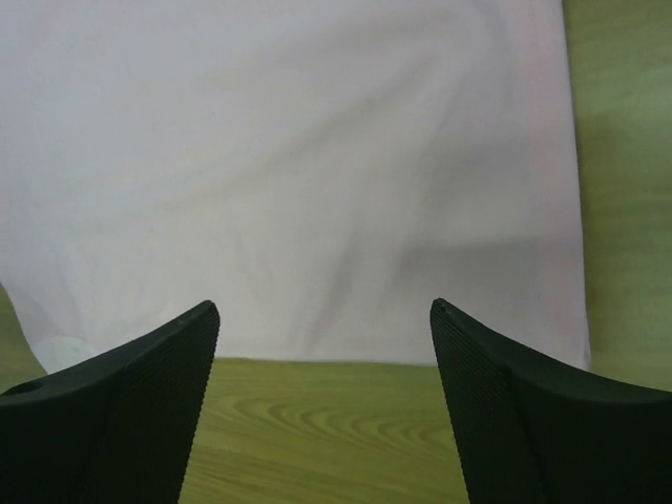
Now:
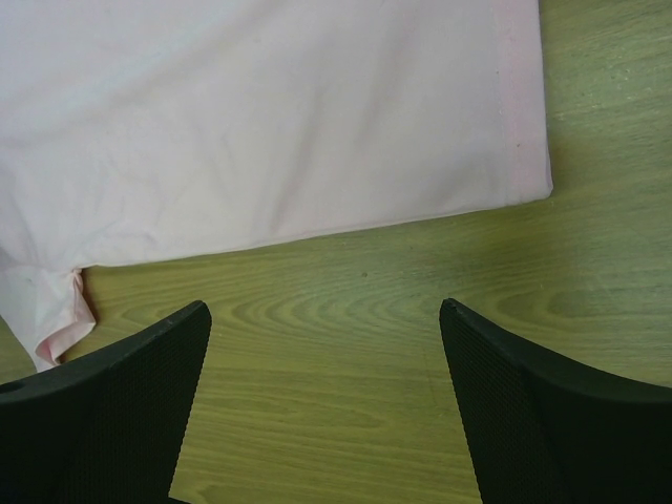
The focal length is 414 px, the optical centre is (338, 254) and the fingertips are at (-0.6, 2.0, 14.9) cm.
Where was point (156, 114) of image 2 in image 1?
[199, 224]
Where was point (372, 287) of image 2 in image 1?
[406, 412]
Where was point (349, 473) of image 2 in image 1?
out of view
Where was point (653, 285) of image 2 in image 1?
out of view
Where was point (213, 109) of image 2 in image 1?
[253, 229]
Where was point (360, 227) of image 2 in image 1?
[396, 359]
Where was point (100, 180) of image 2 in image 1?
[144, 273]
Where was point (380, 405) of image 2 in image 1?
out of view
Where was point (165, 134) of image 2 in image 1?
[207, 243]
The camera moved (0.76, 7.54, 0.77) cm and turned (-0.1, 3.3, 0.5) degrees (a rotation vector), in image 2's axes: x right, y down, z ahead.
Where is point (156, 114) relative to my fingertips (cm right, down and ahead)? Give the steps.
Match in image 1: (199, 224)
Lens distortion: small
Without the rotation = (199, 224) rotated by (0.1, -3.3, -0.5) degrees = (172, 224)
Parallax in y = 224 - 114 = 110 px
Pixels from centre = 224 - 254 = -30 px
Depth = (focal length × move down - pixels from centre × move ahead) / parallax = (414 × 7.54 - (-30) × 0.77) / 110 = (3121.56 - (-23.1)) / 110 = 3144.66 / 110 = 28.6 cm
Right of the camera ≈ -12.7 cm
Down from the camera ≈ -9.7 cm
Offset = (right, down, depth) - fingertips = (-12.7, -9.7, 28.6) - (-0.6, 2.0, 14.9) = (-12.1, -11.7, 13.7) cm
Would closing now pinch that exact spot? no
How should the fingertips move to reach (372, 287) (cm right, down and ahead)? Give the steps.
Match in image 1: (406, 412)
Lens distortion: small
Without the rotation = (406, 412) rotated by (0.1, -3.3, -0.5) degrees = (383, 409)
Parallax in y = 409 - 287 = 122 px
Pixels from centre = 409 - 254 = 155 px
Depth = (focal length × move down - pixels from centre × move ahead) / parallax = (414 × 7.54 - 155 × 0.77) / 122 = (3121.56 - 119.35) / 122 = 3002.21 / 122 = 24.6 cm
Right of the camera = (x - centre x) × depth / focal length = (372 - 338) × 24.6 / 414 = 2.0 cm
Down from the camera = (y - centre y) × depth / focal length = (287 - 254) × 24.6 / 414 = 2.0 cm
Offset = (right, down, depth) - fingertips = (2.0, 2.0, 24.6) - (-0.6, 2.0, 14.9) = (2.6, 0.0, 9.7) cm
Would closing now pinch that exact spot? no
